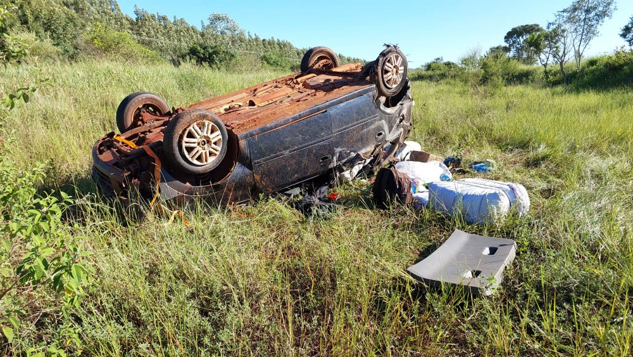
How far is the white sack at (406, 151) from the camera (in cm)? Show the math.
Edge pixels: (395, 159), (420, 144)
Actual size ≈ 39.6 cm
Apparent size = √((420 − 395)² + (159 − 144)²) = 29 px
Focal length ≈ 360 px
Distance = focal length × actual size ÷ apparent size = 360 × 39.6 ÷ 29 = 491.6 cm
